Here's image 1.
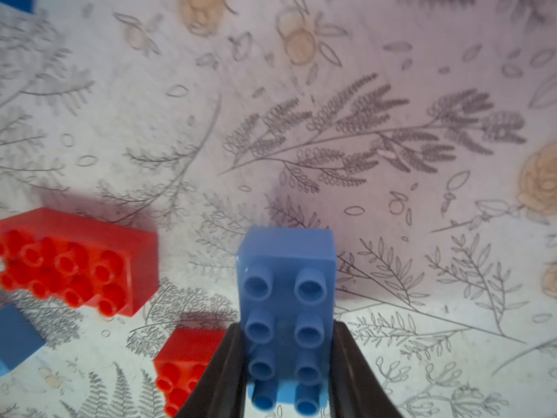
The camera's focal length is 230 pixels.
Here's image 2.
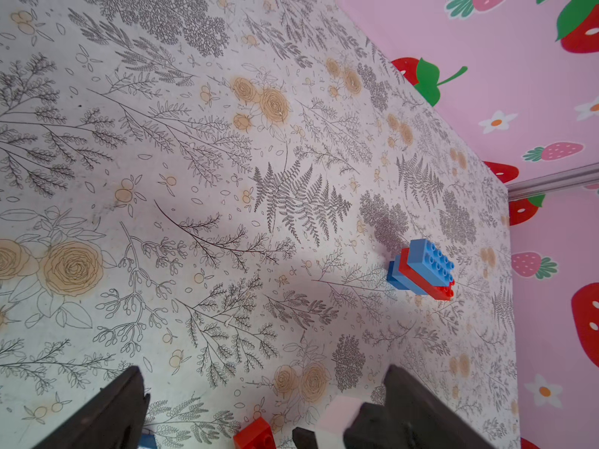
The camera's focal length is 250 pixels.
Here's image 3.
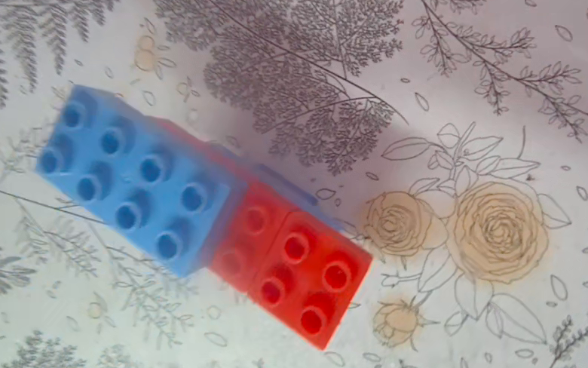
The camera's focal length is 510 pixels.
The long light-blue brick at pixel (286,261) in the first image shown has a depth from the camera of 75 mm.
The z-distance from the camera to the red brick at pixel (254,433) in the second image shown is 221 mm.
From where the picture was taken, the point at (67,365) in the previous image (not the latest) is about 154 mm away.
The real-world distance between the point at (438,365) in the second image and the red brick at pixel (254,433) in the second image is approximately 348 mm.
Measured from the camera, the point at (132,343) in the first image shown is 141 mm away.
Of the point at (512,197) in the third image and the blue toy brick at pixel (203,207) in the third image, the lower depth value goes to the blue toy brick at pixel (203,207) in the third image.
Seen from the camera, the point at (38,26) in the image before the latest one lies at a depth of 177 mm.
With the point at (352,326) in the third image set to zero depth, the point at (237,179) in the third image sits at -61 mm.
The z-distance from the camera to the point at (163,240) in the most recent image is 159 mm.
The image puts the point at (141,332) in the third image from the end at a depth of 137 mm.
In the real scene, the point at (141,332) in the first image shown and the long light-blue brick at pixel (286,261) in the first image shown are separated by 113 mm, point to point.
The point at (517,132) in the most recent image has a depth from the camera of 207 mm.
